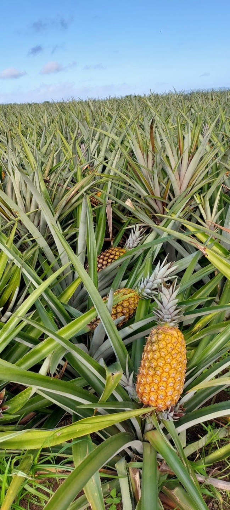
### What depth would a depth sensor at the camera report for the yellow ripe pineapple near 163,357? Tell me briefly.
I'd estimate 825 mm.

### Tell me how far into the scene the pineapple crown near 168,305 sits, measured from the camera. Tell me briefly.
879 mm, roughly.

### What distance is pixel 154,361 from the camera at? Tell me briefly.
Pixel 154,361 sits about 829 mm away.

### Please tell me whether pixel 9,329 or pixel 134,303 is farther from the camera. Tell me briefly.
Farther: pixel 134,303

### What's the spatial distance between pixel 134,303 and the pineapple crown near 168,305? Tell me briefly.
I'd say 289 mm.

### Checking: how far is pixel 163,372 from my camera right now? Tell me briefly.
Close to 821 mm.

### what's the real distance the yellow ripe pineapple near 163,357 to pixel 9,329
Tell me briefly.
Just about 400 mm.

